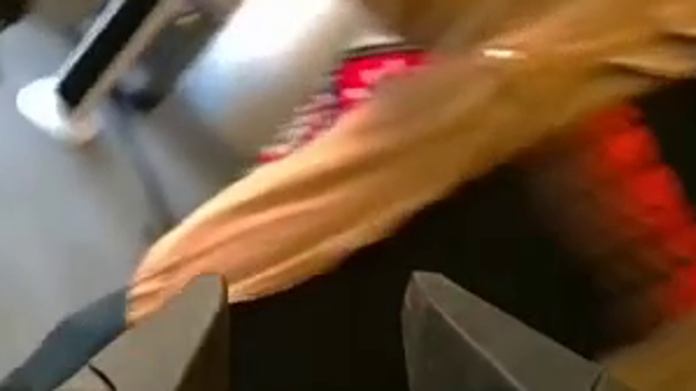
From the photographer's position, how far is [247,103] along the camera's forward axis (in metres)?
3.515

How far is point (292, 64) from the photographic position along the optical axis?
3.409 m

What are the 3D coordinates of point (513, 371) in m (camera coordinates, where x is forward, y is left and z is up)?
(0.078, -0.016, -0.017)

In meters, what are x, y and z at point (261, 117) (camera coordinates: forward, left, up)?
(3.479, 0.407, 0.362)

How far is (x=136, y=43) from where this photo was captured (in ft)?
9.178

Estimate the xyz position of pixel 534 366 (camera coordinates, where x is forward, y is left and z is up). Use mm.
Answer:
(80, -18, -17)

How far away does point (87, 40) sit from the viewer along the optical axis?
9.283 feet

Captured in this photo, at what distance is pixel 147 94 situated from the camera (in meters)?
3.579

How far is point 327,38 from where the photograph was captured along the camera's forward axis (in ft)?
10.908

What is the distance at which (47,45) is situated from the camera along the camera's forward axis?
3.172 meters

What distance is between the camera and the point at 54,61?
3.104m

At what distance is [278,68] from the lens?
11.299 ft
